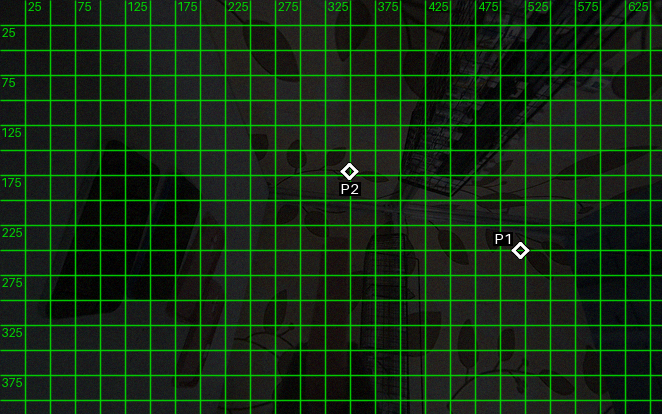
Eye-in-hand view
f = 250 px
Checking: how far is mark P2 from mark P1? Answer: Approximately 0.582m.
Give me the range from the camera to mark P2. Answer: Approximately 0.699m.
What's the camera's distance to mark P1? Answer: Approximately 0.787m.
